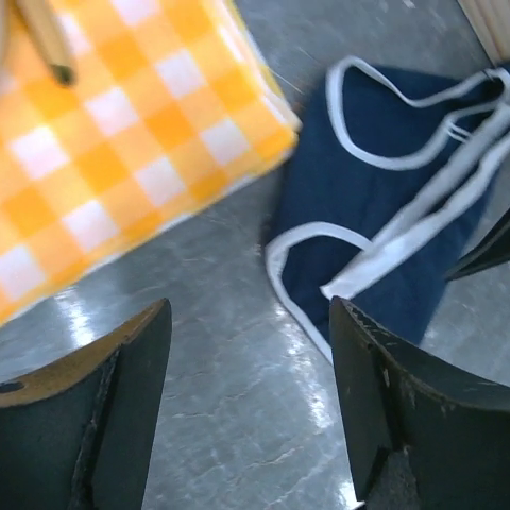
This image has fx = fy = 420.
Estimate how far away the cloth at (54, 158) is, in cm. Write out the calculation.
Actual size ≈ 12.5 cm
Endpoints: (4, 72), (112, 257)
Size in the image = sqrt((112 - 4)^2 + (257 - 72)^2) = 214 px
Depth = focal length * actual size / size in the image = 420 * 12.5 / 214 = 24.5 cm
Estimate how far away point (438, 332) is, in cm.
33.0
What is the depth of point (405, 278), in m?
0.317
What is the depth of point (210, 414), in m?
0.280
